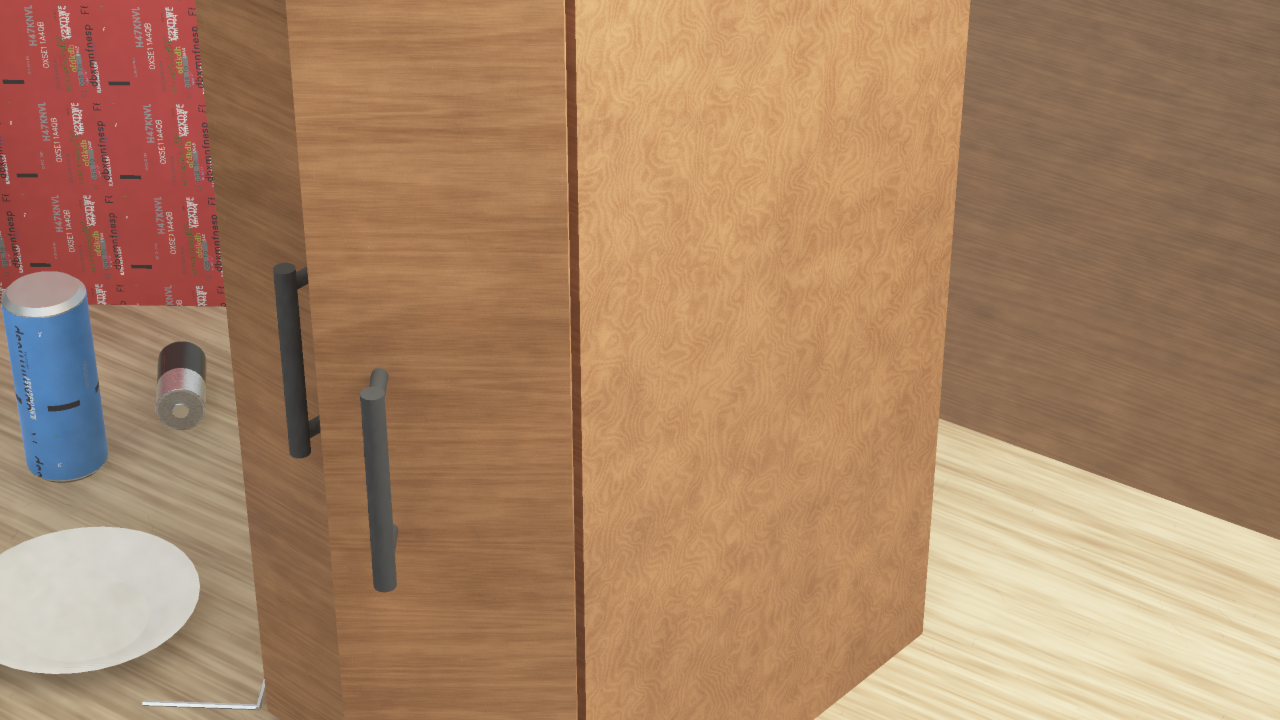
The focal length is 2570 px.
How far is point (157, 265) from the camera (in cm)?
184.3
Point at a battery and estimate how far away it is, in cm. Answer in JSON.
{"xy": [181, 386], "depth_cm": 171.3}
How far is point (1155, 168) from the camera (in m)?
3.827
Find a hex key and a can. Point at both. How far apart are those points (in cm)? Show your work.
Hex key: pixel (210, 705), depth: about 148.6 cm
Can: pixel (55, 376), depth: about 162.8 cm
Difference across the image: about 22.5 cm
Depth difference = 162.8 - 148.6 = 14.2 cm
Distance = sqrt(difference across the image^2 + depth difference^2) = sqrt(22.5^2 + 14.2^2) = 26.6 cm
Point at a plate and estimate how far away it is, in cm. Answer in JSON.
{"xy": [91, 598], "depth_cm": 156.7}
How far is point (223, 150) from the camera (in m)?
1.275
